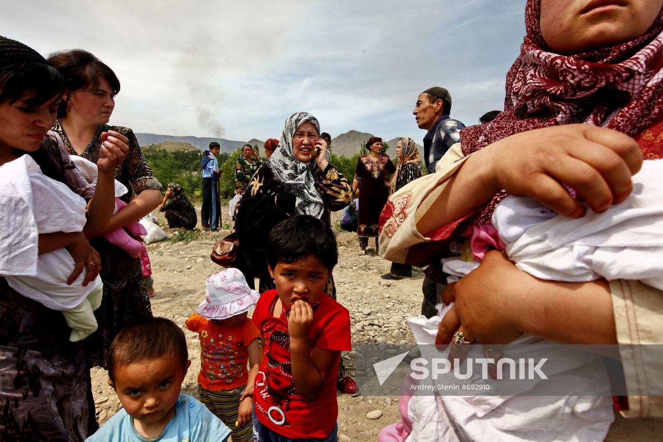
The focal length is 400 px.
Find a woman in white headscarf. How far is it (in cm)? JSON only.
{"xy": [290, 198], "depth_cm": 232.0}
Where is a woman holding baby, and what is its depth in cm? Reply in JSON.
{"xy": [133, 174], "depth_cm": 198.1}
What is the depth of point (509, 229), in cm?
120.3
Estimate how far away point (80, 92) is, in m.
1.838
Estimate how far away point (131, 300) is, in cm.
197.3
